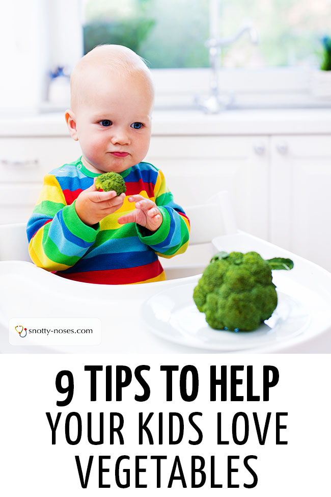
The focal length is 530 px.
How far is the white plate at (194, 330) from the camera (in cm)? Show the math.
Opposite edges: (143, 308), (307, 327)
True size: about 18.0 cm
Apparent size = sqrt((307 - 143)^2 + (327 - 308)^2) = 165 px
Distance from the camera = focal length * true size / apparent size = 530 * 18.0 / 165 = 57.8 cm
